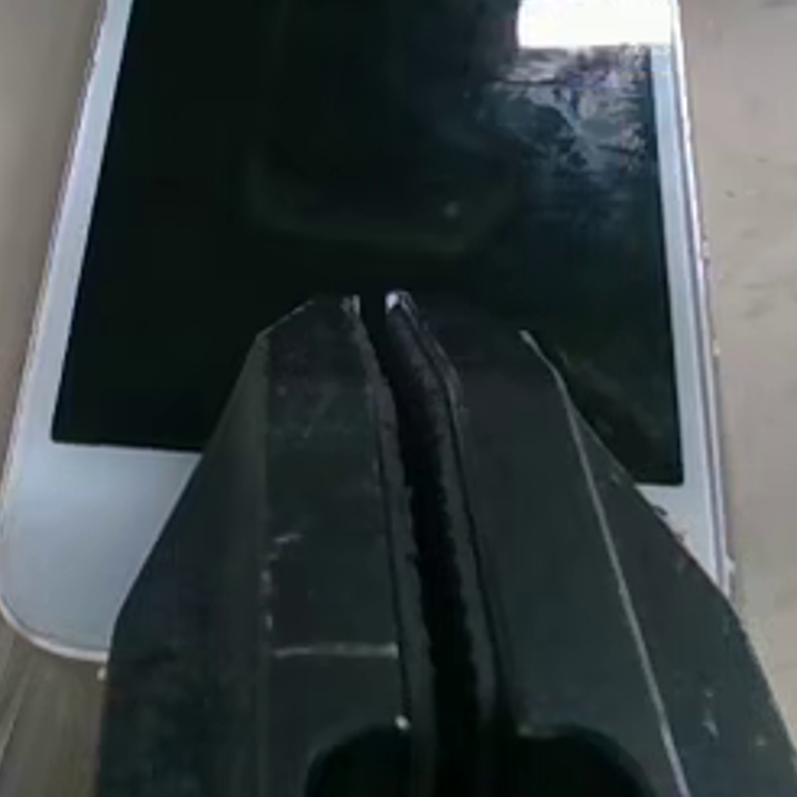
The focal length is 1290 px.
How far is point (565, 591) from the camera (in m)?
0.063
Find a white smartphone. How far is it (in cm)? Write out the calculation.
Pixel: (390, 53)
Opposite edges: (70, 162), (684, 115)
Apparent size = sqrt((684 - 70)**2 + (162 - 115)**2) = 616 px
Real size ~ 5.6 cm
Distance = focal length * real size / apparent size = 1290 * 5.6 / 616 = 11.7 cm
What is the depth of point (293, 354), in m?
0.085
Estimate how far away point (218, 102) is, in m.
0.119
